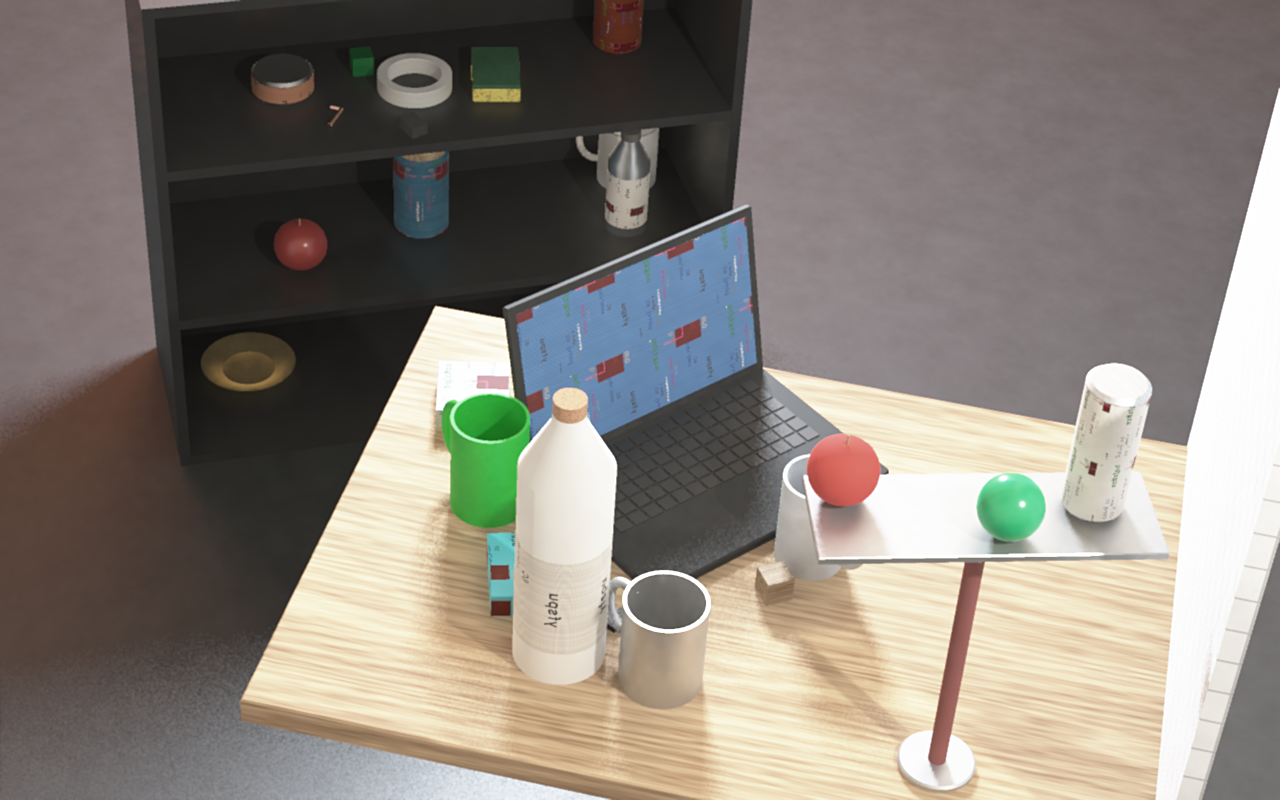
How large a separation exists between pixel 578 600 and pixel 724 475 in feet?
1.106

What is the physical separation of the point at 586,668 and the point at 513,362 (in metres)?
0.330

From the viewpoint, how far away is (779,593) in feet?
7.857

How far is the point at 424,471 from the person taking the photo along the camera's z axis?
2525 millimetres

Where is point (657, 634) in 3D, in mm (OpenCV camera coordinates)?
(16, 212, 2226)

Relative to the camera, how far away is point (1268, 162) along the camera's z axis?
7.607ft

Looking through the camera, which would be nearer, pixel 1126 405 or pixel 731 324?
pixel 1126 405

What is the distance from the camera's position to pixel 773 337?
3.878 metres

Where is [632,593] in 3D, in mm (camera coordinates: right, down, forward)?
(-7, 179, 2276)

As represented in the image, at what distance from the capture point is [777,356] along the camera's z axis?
12.604ft

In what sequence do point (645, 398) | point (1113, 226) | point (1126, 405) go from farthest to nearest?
1. point (1113, 226)
2. point (645, 398)
3. point (1126, 405)

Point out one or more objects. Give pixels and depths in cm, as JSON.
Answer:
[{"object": "bottle", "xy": [563, 546], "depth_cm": 219.2}, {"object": "mug", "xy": [661, 637], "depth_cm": 222.8}]

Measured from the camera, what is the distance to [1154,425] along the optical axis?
3761 millimetres

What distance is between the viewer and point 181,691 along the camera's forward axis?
323.1cm

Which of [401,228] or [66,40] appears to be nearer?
[401,228]

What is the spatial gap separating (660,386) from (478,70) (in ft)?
3.242

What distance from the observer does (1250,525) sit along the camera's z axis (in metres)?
1.891

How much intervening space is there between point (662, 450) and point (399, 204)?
1.119m
